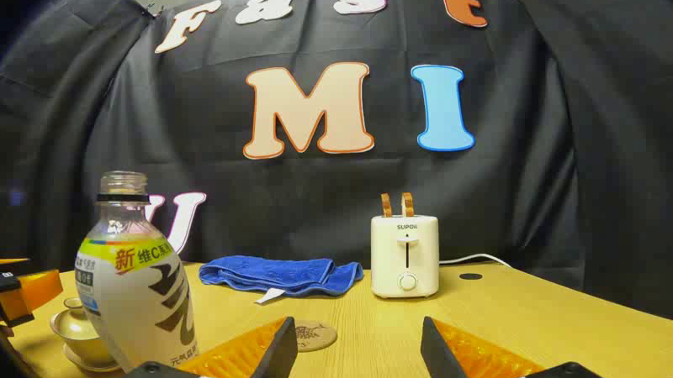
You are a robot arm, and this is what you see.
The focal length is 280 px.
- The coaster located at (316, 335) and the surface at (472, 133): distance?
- about 28.8 inches
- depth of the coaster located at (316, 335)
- about 12.6 inches
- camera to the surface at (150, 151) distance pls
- about 33.2 inches
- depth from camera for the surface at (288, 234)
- about 31.0 inches
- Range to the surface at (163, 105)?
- about 33.2 inches
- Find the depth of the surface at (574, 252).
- about 25.8 inches
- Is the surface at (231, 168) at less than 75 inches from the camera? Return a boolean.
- true
